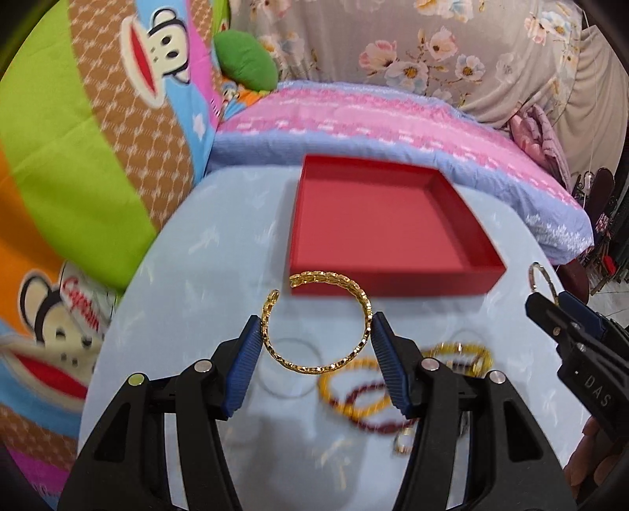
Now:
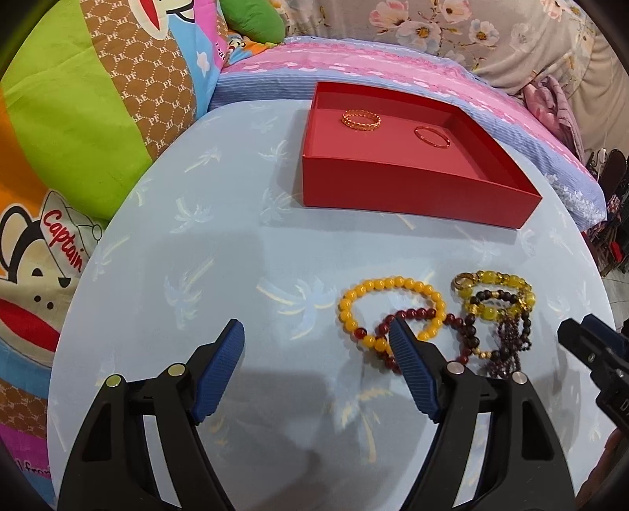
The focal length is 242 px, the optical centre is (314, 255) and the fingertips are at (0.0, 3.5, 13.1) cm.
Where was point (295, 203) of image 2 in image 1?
[285, 291]
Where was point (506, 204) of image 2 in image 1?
[471, 280]
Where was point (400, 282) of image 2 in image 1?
[366, 362]
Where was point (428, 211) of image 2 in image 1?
[399, 293]
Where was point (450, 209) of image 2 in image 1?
[419, 290]
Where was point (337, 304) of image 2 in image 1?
[316, 381]
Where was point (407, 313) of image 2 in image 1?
[371, 384]
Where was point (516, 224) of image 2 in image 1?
[483, 291]
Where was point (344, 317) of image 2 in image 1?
[321, 390]
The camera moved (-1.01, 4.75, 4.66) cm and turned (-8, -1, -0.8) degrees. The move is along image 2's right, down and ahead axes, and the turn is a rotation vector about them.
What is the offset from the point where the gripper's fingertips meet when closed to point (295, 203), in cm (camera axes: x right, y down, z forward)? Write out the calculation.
Match in image 1: (285, 291)
Lens distortion: small
Without the rotation = (285, 291) rotated by (8, 1, 0.8) degrees = (289, 257)
Parallax in y = 257 - 203 = 54 px
Pixels from centre = 257 - 255 = 2 px
Depth = (focal length · move down - pixels from centre · move ahead) / parallax = (242 · 4.75 - 2 · 4.66) / 54 = (1149.5 - 9.32) / 54 = 1140.18 / 54 = 21.1 cm
Right of the camera ≈ -1.7 cm
Down from the camera ≈ -4.7 cm
From the fingertips = (right, down, depth) - fingertips = (-1.7, -4.7, 21.1) - (0.0, 3.5, 13.1) = (-1.7, -8.2, 8.0) cm
Is that point where the fingertips would close? no
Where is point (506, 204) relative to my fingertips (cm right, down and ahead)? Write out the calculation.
Match in image 1: (471, 280)
Lens distortion: too large to triangulate
Depth by eye ≈ 17.2 cm
Right of the camera ≈ 18.1 cm
Down from the camera ≈ -4.8 cm
From the fingertips = (right, down, depth) - fingertips = (18.1, -4.8, 17.2) - (0.0, 3.5, 13.1) = (18.1, -8.3, 4.1) cm
Is that point where the fingertips would close? no
